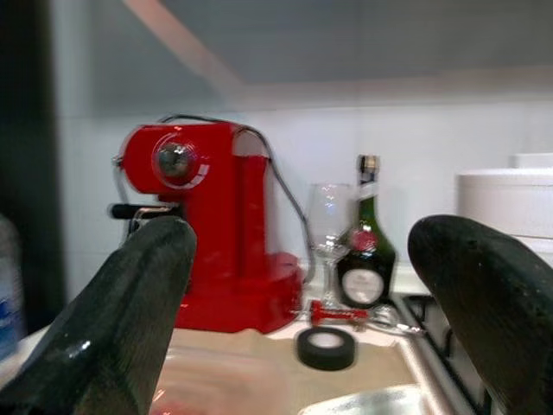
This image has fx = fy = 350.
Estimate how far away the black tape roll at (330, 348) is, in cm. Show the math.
Real size ≈ 6.6 cm
Edge pixels: (296, 348), (355, 348)
Apparent size = 355 - 296 = 59 px
Depth = focal length × real size / apparent size = 350 × 6.6 / 59 = 39.2 cm
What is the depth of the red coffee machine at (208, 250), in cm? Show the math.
Real size ≈ 28.3 cm
Edge pixels: (173, 124), (231, 331)
Apparent size = √((231 - 173)² + (331 - 124)²) = 215 px
Depth = focal length × real size / apparent size = 350 × 28.3 / 215 = 46.1 cm
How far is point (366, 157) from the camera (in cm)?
54.0
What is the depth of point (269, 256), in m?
0.52
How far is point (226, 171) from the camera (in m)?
0.46
